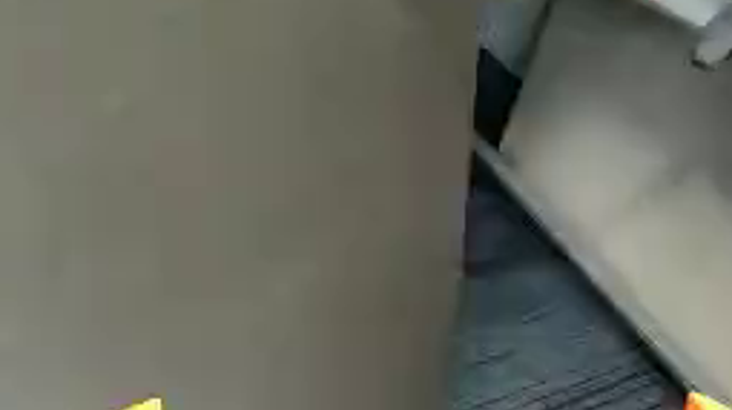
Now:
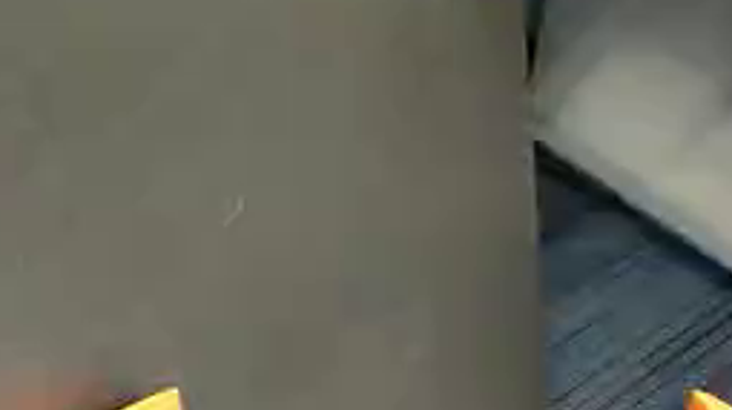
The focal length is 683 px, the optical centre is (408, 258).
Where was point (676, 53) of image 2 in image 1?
[635, 123]
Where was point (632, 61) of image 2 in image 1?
[598, 123]
